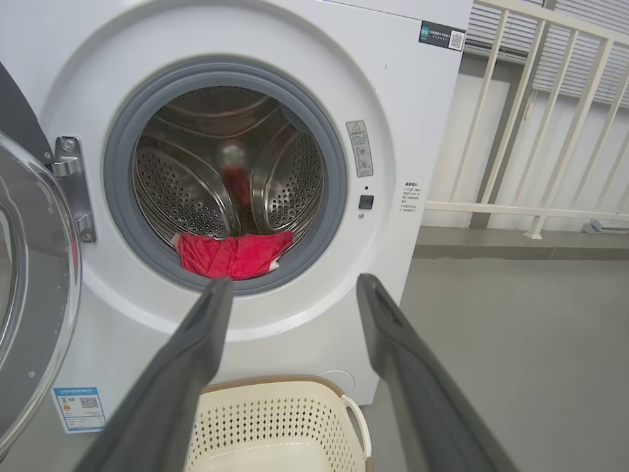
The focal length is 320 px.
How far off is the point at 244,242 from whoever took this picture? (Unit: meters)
~0.575 m.
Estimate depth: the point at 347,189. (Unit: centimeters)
~50.1 cm.
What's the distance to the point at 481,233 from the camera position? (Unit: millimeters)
~1825 mm.
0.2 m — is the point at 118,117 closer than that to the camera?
No.
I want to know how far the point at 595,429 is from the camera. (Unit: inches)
~28.0 in.
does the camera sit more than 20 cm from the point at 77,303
Yes.
